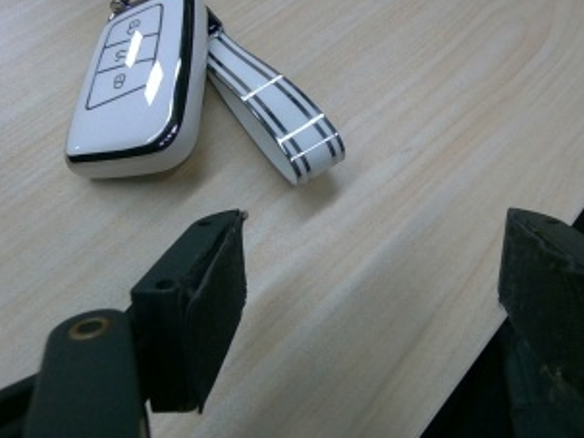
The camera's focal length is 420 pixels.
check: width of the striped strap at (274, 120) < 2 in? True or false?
true
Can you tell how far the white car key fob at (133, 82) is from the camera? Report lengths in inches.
4.9 in
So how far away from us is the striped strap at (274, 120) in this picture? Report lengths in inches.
4.9 in
